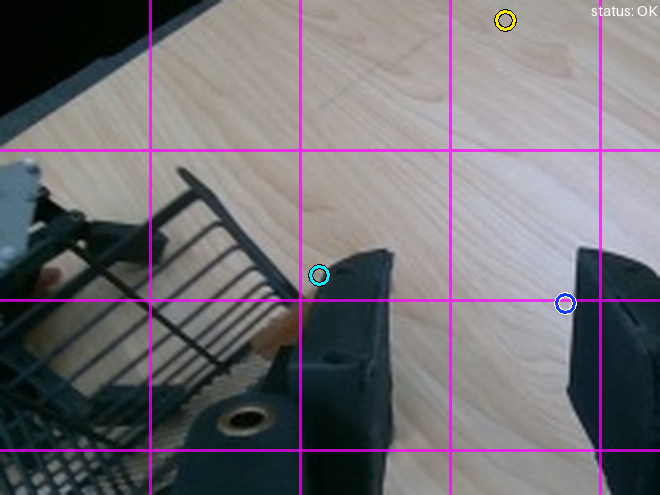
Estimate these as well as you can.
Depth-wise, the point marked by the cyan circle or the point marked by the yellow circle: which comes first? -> The point marked by the cyan circle.
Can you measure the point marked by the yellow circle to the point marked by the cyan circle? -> 20.7 centimetres.
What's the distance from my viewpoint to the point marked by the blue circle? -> 31.0 centimetres.
